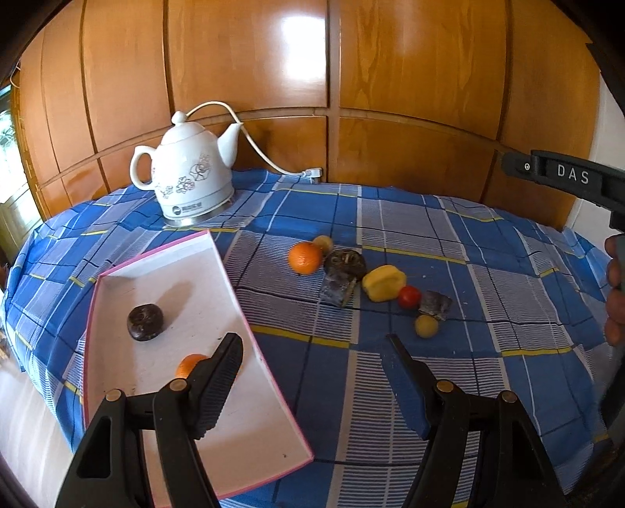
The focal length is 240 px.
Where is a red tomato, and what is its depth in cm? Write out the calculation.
Pixel: (409, 299)
Edge pixels: (405, 309), (413, 286)
Apparent span = sqrt((413 - 405)^2 + (309 - 286)^2) = 24 px
True span: about 2.5 cm
Distance from the camera = focal length * true span / apparent span = 240 * 2.5 / 24 = 25.0 cm
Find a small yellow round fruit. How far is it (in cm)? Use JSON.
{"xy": [426, 325], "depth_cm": 21.3}
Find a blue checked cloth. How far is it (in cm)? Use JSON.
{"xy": [504, 300], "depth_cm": 25.2}
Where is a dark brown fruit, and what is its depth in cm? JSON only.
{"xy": [144, 321], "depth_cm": 19.7}
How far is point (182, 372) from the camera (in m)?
0.150
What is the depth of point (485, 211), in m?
0.414
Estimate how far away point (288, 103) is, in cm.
39.8
